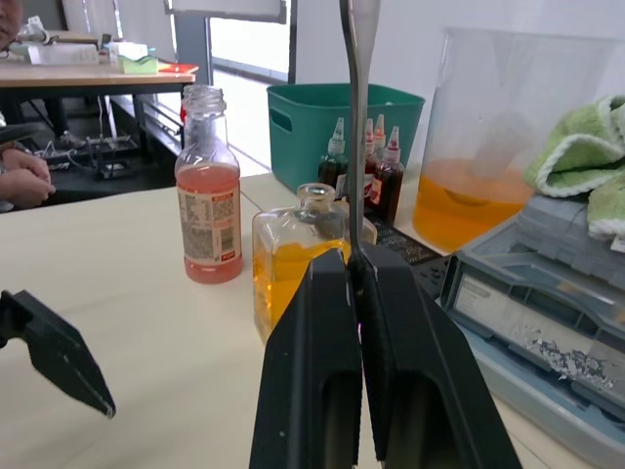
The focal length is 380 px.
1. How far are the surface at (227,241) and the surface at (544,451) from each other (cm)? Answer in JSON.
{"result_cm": 31.2}
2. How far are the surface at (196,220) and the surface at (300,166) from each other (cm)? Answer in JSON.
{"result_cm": 25.2}
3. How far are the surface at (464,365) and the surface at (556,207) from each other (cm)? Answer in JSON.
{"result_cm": 29.5}
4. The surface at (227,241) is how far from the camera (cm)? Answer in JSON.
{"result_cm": 38.5}
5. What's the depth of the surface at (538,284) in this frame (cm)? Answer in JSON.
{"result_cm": 27.4}
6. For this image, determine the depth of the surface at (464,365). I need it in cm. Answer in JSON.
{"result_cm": 6.2}
